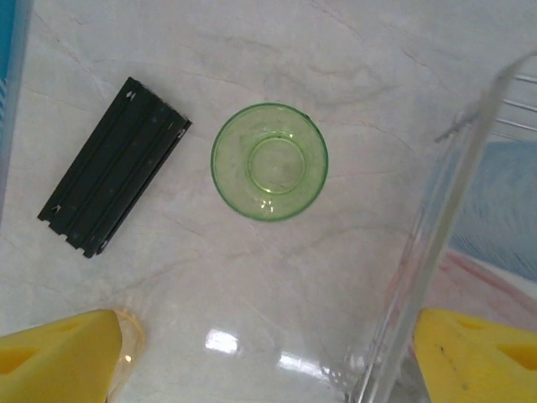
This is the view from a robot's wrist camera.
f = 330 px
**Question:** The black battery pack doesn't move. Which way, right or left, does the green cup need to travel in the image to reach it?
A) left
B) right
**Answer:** A)

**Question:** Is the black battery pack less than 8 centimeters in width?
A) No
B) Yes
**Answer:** B)

